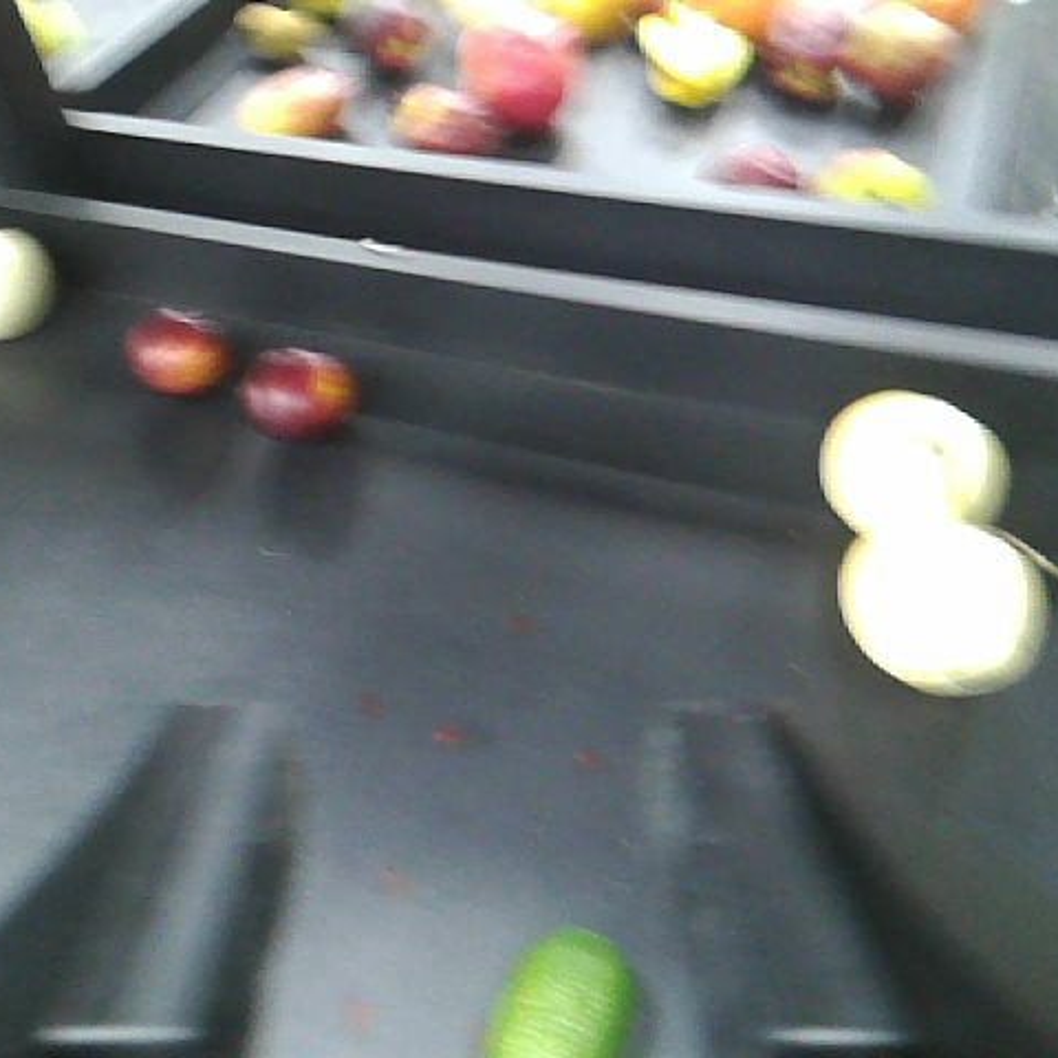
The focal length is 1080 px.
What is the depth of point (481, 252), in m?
0.85
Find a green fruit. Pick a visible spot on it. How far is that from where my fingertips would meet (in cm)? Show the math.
Where the fingertips would meet: at (467, 760), depth: about 12.0 cm
Green fruit: at (567, 997), depth: about 42.4 cm
Ahead = object depth - fingertip depth = 42.4 - 12.0 = 30.4 cm
Right of the fingertips: about 3.9 cm
Down from the fingertips: about 16.7 cm
Total distance = sqrt(ahead^2 + right^2 + down^2) = sqrt(30.4^2 + 3.9^2 + 16.7^2) = 34.9 cm
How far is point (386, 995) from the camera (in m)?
0.48
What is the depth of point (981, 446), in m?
0.58
